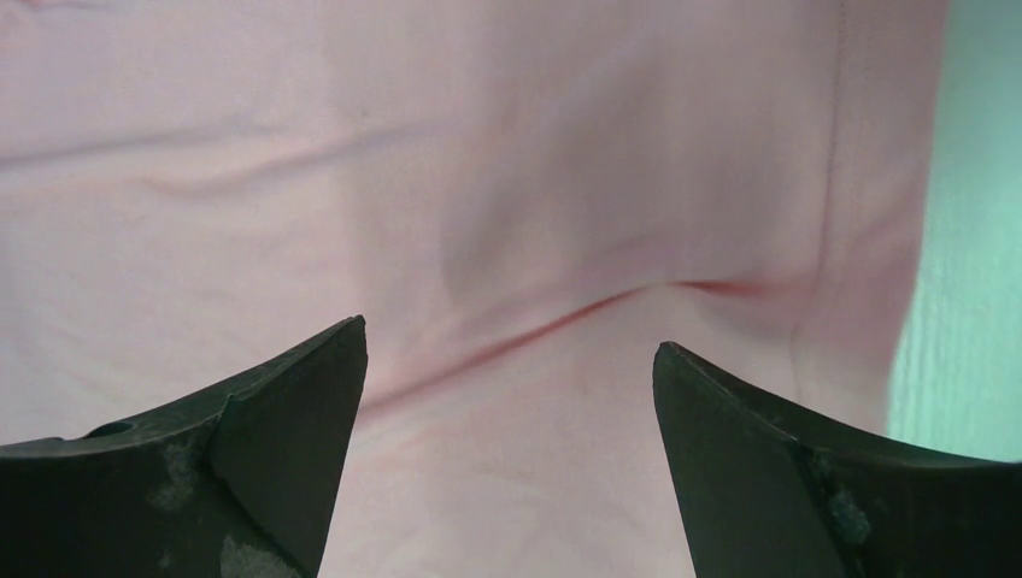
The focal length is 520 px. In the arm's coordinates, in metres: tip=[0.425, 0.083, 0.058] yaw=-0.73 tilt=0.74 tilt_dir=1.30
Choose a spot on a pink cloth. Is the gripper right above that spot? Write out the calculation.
Pink cloth: pixel (569, 181)
Spot straight below the gripper: (552, 310)
Gap right in the picture ≈ 0.005 m
Gap up in the picture ≈ 0.046 m
Picture right, in the arm's axes = (cos(yaw), sin(yaw)) = (cos(-0.73), sin(-0.73)) = (0.745, -0.667)
Picture up, in the arm's axes = (-sin(yaw), cos(yaw)) = (0.667, 0.745)
Move = gap right × picture right + gap up × picture up = 0.005 × (0.745, -0.667) + 0.046 × (0.667, 0.745) = (0.034, 0.031) m
New position = tip + move = (0.425, 0.083) + (0.034, 0.031) = (0.459, 0.114) m
Distance to move = √(0.034² + 0.031²) = 0.046 m
Lined up (within 0.02 m)? 0.046 ≥ 0.02, so no
